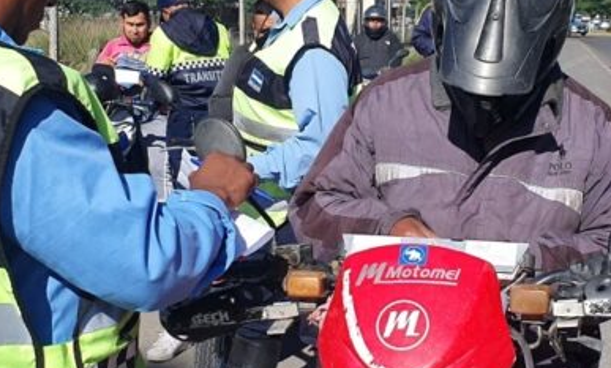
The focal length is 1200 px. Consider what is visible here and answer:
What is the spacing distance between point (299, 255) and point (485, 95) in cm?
52

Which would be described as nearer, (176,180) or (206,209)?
(206,209)

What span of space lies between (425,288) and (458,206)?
680 millimetres

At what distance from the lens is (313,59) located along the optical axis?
15.6 ft

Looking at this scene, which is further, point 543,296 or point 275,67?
point 275,67

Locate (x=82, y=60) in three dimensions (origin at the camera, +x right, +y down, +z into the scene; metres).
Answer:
(-3.65, -2.02, 19.54)

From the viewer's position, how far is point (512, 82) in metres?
2.48

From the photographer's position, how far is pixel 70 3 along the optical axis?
2464 centimetres

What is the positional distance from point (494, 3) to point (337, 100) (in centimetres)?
222

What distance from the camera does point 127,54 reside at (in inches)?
390

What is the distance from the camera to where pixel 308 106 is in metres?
4.72

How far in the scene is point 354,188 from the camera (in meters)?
2.87

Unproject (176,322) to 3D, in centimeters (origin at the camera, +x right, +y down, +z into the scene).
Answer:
(-26, 28, 243)

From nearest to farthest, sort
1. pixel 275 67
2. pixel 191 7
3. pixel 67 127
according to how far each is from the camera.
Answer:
pixel 67 127
pixel 275 67
pixel 191 7

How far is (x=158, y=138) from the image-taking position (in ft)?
25.9

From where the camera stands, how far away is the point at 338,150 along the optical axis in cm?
292

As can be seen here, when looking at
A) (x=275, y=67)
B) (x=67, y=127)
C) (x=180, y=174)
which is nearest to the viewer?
(x=67, y=127)

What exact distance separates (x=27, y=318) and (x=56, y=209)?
0.68ft

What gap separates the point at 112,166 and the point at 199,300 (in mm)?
500

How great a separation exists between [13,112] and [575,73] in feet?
102

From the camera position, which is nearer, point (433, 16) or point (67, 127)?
point (67, 127)

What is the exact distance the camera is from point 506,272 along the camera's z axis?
2.35 metres

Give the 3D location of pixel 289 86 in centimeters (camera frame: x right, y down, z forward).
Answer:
(-6, -39, 482)
